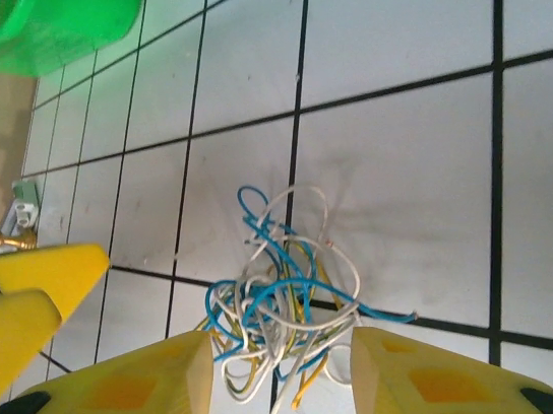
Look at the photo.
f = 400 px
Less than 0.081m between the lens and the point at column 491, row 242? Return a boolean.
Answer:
false
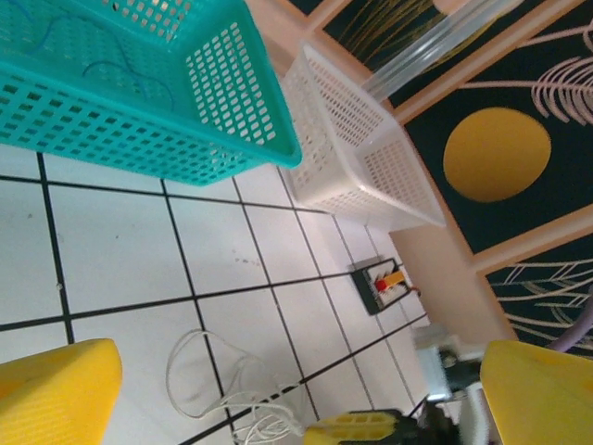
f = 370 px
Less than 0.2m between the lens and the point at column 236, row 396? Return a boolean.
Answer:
false
